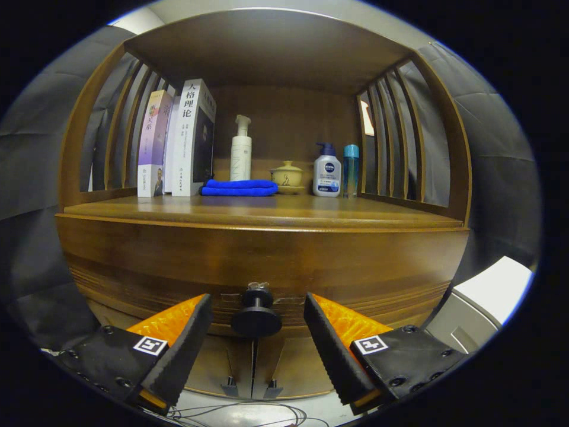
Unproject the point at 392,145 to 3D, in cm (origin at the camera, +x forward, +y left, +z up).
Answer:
(35.2, -23.8, 16.9)

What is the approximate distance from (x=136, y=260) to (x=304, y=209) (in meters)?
0.189

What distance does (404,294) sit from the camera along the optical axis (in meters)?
0.185

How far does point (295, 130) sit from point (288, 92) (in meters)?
0.145

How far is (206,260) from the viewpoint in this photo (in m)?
0.153

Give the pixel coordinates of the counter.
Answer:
(292, 210)

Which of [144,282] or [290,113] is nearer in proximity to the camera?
[144,282]

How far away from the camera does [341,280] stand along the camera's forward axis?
171 millimetres

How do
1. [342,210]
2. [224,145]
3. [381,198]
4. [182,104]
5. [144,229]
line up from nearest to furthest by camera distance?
[144,229]
[342,210]
[182,104]
[381,198]
[224,145]

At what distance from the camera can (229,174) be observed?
47.1 cm

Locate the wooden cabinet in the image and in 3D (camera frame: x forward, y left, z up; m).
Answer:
[126, 261], at (0.142, 0.157, -0.054)

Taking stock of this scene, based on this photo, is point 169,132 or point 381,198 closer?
point 169,132

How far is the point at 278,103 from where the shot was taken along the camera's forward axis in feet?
1.515

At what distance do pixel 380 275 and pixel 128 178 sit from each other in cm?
43.4

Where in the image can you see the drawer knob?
(256, 315)

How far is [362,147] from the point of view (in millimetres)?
482

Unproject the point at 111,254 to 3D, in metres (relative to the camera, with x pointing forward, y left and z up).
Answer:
(0.138, 0.179, -0.047)

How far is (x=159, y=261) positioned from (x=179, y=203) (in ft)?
0.323

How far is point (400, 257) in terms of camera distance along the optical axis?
175mm

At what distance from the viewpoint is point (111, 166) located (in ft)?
0.721
